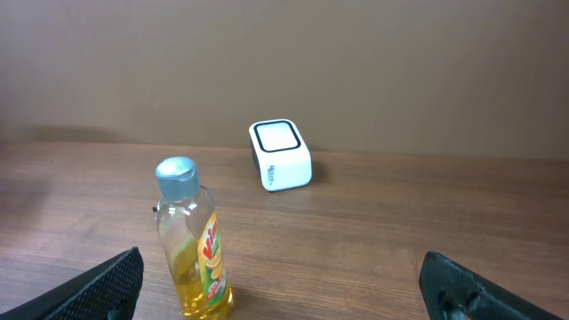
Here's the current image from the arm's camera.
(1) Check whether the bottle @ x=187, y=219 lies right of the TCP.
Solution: Nope.
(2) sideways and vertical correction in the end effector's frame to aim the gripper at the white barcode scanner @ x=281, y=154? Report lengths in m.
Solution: 0.003 m to the left and 0.122 m down.
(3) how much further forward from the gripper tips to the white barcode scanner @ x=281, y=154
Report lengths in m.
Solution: About 0.371 m.
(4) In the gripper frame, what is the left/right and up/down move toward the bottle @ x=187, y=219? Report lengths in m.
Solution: 0.075 m to the left and 0.066 m down.
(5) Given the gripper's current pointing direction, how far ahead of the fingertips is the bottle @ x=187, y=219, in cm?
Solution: About 11.4 cm.
